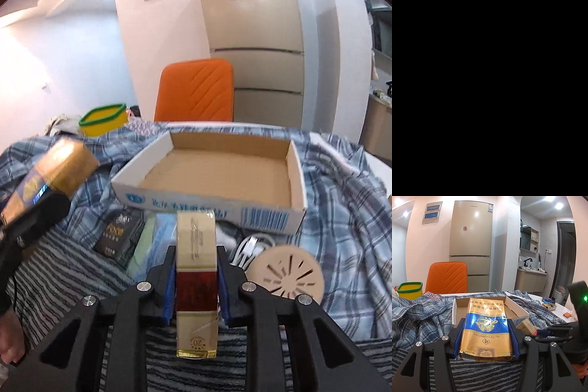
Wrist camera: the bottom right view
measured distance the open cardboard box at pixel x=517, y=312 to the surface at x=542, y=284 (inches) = 68.2
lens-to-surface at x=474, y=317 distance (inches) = 4.1
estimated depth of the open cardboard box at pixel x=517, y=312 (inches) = 13.7
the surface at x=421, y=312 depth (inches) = 9.3
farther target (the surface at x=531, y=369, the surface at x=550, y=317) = surface at x=550, y=317
